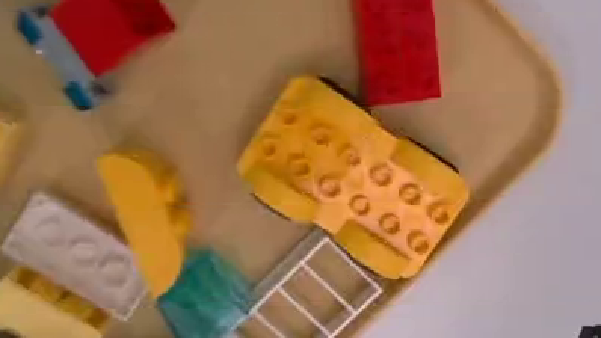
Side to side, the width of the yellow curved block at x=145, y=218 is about 1.2 in.
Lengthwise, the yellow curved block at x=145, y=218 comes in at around 2.2 in.
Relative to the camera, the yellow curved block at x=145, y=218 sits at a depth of 9.6 in.
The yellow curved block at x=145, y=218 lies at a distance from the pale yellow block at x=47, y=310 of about 2.3 in.
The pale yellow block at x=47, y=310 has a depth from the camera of 9.8 in.
